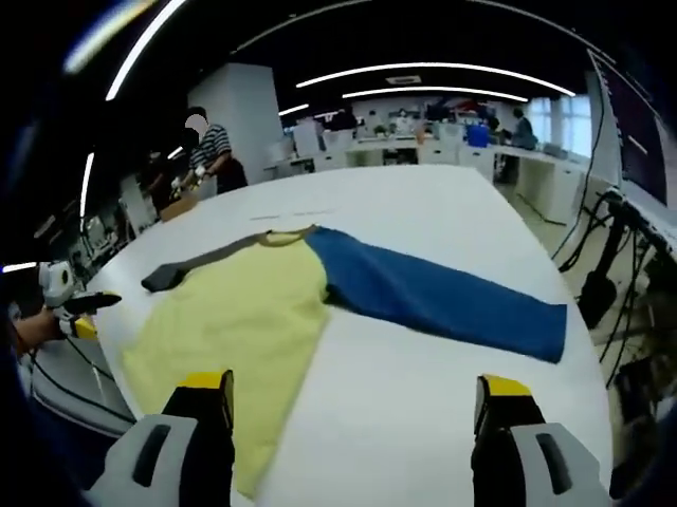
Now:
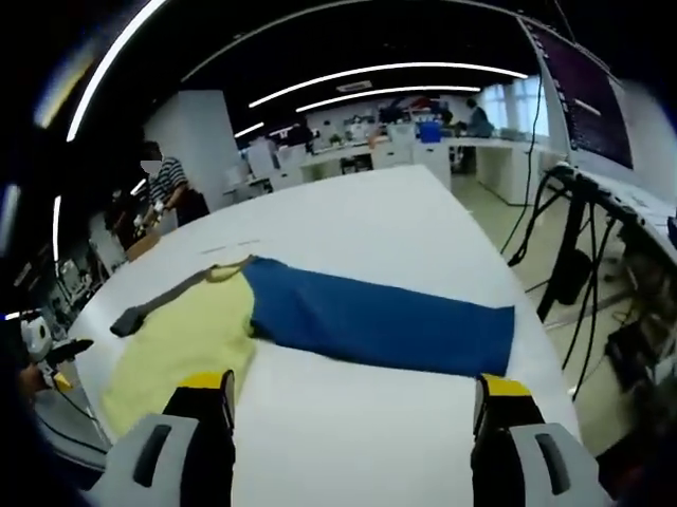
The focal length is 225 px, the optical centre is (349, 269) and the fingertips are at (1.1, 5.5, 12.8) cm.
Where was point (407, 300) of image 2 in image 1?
[475, 285]
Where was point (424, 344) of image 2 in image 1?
[496, 326]
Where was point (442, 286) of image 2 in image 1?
[501, 278]
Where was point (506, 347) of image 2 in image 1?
[561, 338]
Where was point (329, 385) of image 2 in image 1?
[414, 355]
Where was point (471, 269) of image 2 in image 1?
[528, 268]
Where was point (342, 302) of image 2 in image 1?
[417, 279]
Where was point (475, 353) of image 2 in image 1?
[535, 339]
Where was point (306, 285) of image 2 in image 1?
[378, 259]
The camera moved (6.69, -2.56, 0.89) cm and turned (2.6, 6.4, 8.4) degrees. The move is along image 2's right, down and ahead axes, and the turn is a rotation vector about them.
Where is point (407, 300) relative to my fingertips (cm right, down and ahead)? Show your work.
Same point in image 1: (475, 285)
Lens distortion: too large to triangulate
Estimated depth ≈ 25.8 cm
Right of the camera ≈ 6.9 cm
Down from the camera ≈ 3.6 cm
Offset = (right, down, depth) − fingertips = (6.9, 3.6, 25.8) − (1.1, 5.5, 12.8) = (5.8, -1.9, 13.0) cm
Between the fingers? no
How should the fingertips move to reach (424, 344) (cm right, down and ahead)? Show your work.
Same point in image 1: (496, 326)
Lens distortion: too large to triangulate
Estimated depth ≈ 19.6 cm
Right of the camera ≈ 7.1 cm
Down from the camera ≈ 7.1 cm
Offset = (right, down, depth) − fingertips = (7.1, 7.1, 19.6) − (1.1, 5.5, 12.8) = (6.0, 1.6, 6.8) cm
Between the fingers? no
